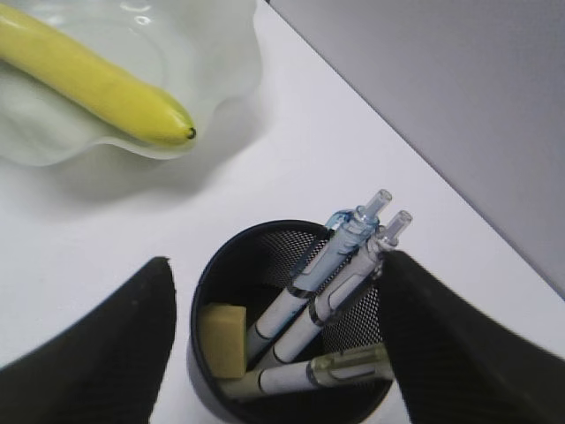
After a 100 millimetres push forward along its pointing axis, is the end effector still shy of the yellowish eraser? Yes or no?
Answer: no
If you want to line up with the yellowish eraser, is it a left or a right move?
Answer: left
